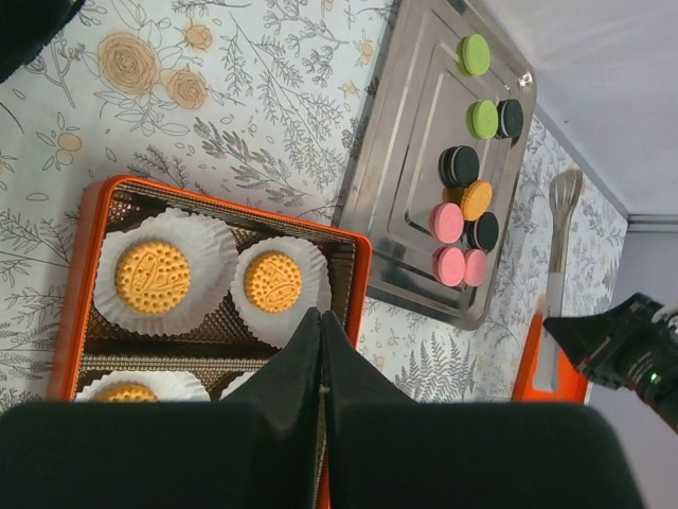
> Estimate how far from the lens the point at [599, 171] is. (in cm)
77cm
> Please identify which of the point at [160, 261] and the point at [84, 294] is nearest the camera.
the point at [84, 294]
> From the point at [160, 261], how far is the point at [116, 228]? (in cm)
3cm
